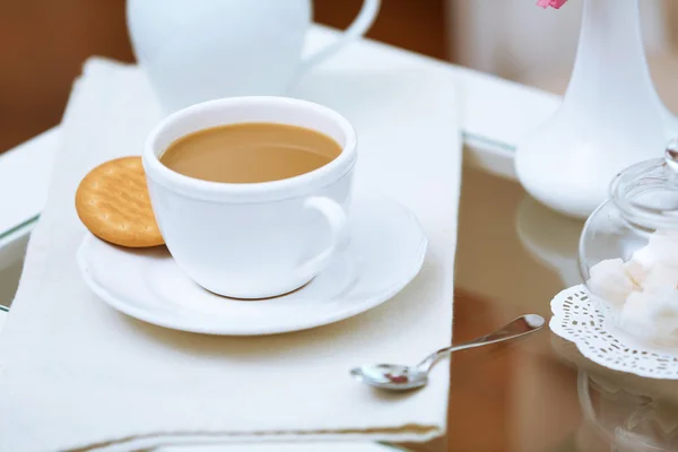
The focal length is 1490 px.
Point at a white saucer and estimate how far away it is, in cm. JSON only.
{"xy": [298, 310], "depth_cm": 62.0}
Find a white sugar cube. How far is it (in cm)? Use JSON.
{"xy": [610, 280], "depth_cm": 61.7}
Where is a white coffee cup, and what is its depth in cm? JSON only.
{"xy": [253, 213], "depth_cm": 60.0}
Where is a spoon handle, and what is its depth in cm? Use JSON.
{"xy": [487, 339], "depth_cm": 63.3}
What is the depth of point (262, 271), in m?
0.62
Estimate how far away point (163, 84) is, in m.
0.81
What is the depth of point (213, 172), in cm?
63.5
